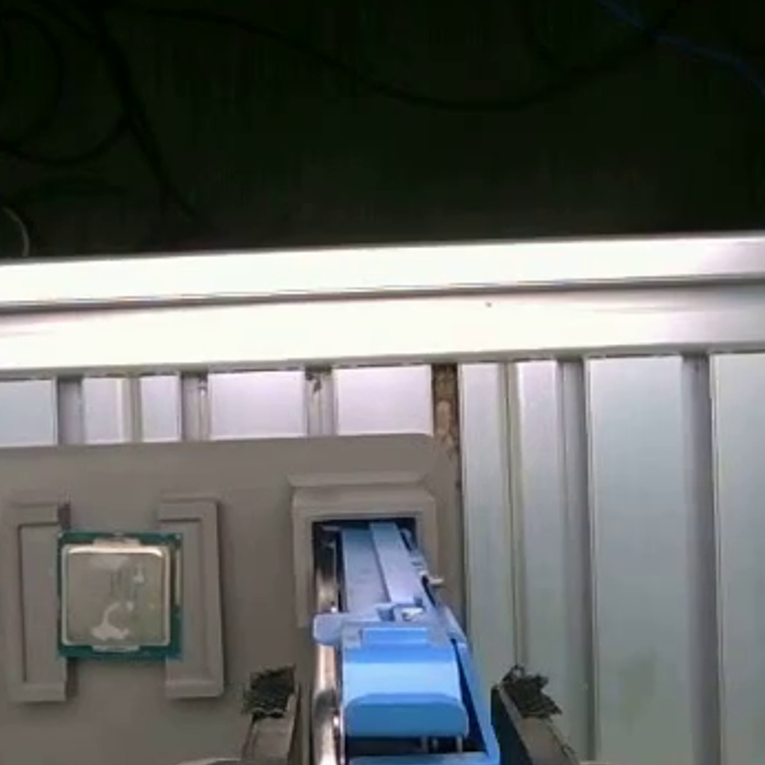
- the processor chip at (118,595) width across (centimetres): 3.6
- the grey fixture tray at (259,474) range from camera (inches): 10.7
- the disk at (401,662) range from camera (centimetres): 12.5
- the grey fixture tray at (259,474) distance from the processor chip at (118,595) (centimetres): 5.5
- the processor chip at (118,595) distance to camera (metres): 0.259
